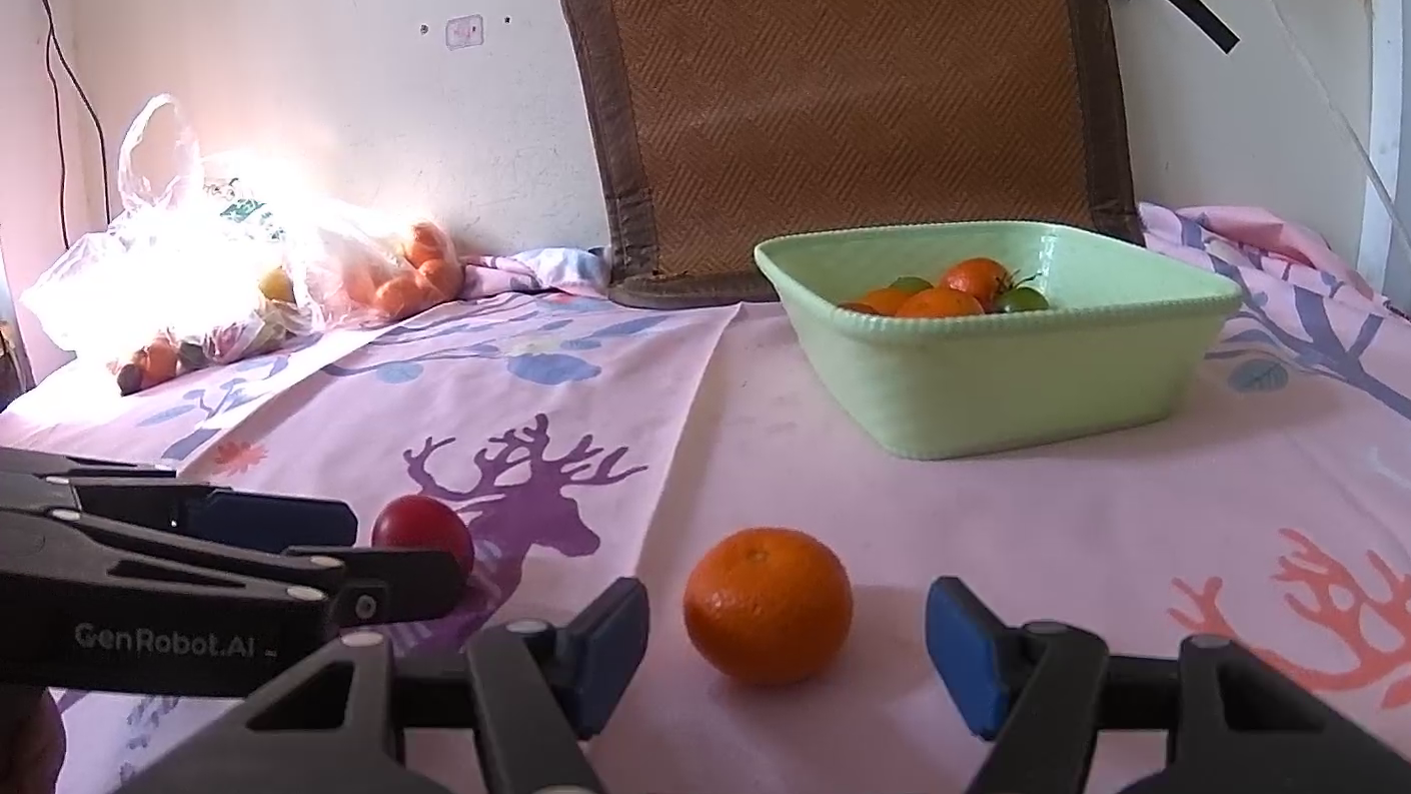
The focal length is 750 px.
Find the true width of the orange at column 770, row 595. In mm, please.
37
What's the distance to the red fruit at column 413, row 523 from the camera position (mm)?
184
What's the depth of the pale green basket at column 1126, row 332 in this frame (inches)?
9
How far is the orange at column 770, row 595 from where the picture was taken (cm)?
15
